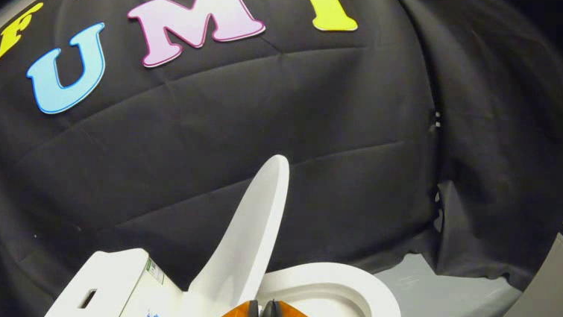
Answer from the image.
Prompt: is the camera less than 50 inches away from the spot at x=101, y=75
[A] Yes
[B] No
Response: [A] Yes

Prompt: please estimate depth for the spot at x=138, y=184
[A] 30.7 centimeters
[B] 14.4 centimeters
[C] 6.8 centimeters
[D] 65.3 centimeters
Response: [D] 65.3 centimeters

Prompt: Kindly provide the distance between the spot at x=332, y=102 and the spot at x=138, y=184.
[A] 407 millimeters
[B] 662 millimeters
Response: [B] 662 millimeters

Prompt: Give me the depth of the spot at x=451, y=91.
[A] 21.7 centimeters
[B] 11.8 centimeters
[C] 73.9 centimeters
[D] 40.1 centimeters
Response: [C] 73.9 centimeters

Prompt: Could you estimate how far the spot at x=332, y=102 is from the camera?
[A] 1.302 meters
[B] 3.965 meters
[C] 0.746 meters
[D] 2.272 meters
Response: [C] 0.746 meters

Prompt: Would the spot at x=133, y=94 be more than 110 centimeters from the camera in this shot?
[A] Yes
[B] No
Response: [B] No

